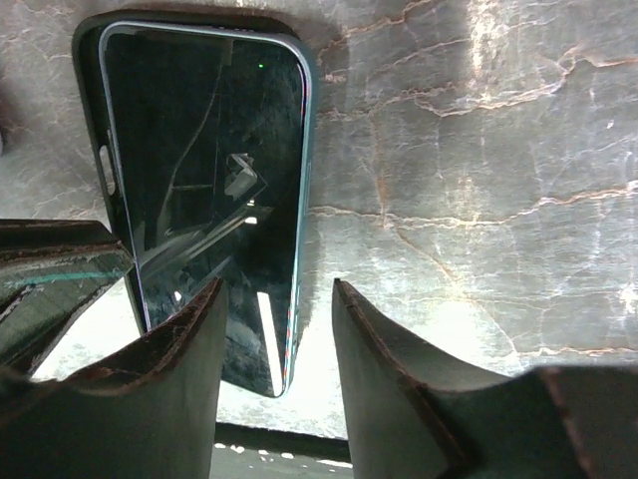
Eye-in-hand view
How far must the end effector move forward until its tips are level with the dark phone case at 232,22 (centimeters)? 4.9 centimeters.
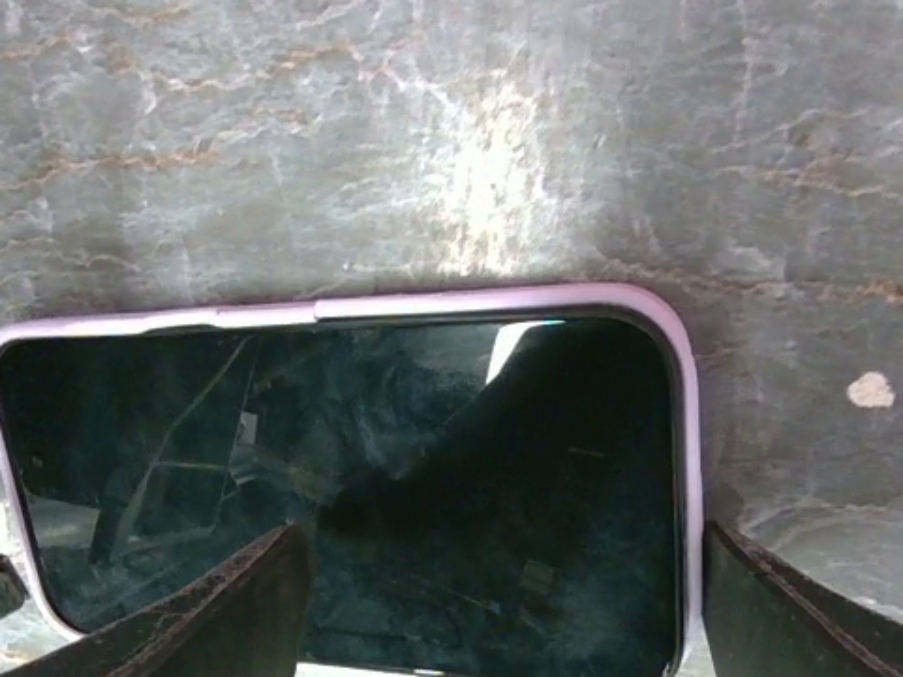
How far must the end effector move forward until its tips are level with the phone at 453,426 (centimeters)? 1.7 centimeters.
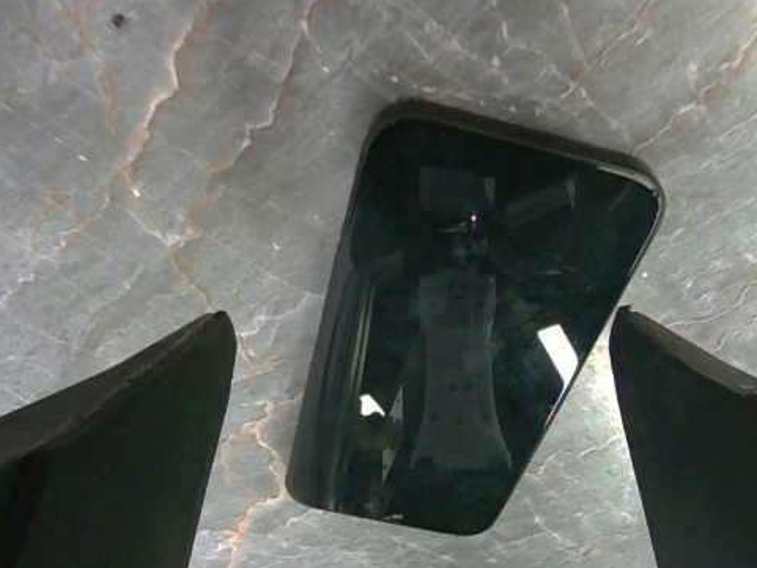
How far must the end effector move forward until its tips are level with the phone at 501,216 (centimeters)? 2.4 centimeters.
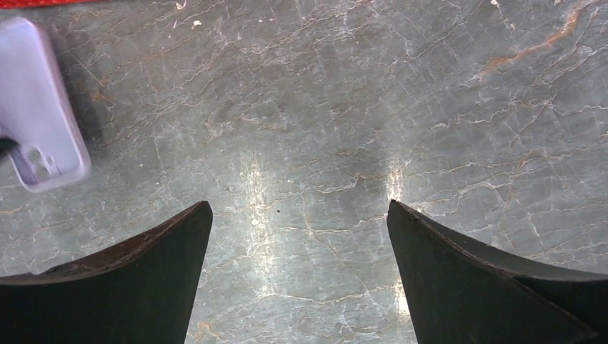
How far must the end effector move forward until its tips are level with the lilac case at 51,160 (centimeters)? 12.2 centimeters.
